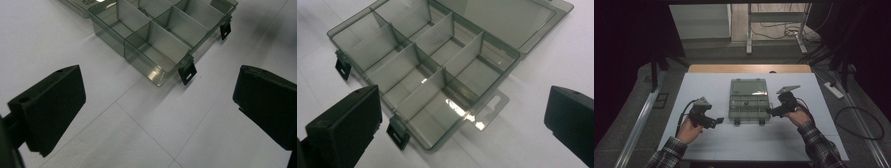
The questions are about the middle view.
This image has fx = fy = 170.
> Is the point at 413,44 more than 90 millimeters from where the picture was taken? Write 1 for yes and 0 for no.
1
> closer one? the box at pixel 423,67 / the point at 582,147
point at 582,147
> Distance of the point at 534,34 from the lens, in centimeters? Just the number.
22.8
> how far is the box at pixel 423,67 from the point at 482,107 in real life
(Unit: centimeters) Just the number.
10.1
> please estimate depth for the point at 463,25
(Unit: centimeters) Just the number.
20.8
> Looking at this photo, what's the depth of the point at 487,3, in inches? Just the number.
10.4
